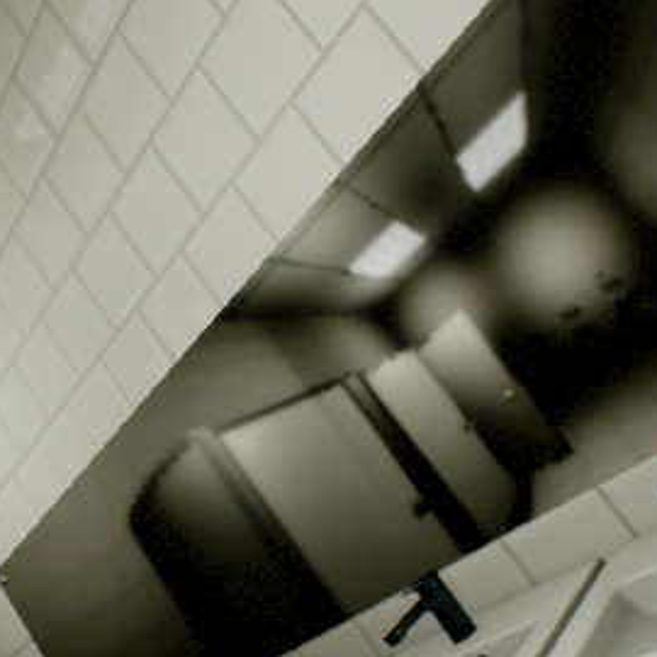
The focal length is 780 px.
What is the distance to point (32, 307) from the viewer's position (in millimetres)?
2386

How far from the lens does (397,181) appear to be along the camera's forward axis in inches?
63.1

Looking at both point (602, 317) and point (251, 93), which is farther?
point (251, 93)

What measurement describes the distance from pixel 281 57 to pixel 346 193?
0.32 meters

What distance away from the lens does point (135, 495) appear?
7.61ft

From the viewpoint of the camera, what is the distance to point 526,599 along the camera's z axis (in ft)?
5.13

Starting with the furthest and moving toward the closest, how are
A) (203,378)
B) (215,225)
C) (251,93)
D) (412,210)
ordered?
(203,378)
(215,225)
(251,93)
(412,210)

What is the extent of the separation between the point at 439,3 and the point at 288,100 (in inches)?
14.9

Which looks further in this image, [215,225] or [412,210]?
[215,225]

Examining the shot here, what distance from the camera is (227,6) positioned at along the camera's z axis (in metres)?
1.73

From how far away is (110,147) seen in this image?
2031 mm

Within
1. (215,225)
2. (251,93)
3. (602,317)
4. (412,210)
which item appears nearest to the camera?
(602,317)

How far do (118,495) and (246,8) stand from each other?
1462 mm

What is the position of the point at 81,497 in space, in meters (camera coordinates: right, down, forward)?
(-0.82, 0.56, 2.48)

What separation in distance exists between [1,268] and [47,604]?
126cm

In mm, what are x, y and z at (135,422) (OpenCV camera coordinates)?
(-576, 281, 2237)

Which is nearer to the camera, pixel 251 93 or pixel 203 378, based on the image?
pixel 251 93

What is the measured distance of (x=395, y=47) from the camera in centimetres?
154

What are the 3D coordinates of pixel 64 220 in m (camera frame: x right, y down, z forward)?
(-0.77, -0.31, 2.20)

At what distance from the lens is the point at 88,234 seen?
2160mm

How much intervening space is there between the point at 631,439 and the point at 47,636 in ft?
7.63

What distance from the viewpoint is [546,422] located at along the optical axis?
155 cm

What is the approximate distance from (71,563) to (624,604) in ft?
6.38
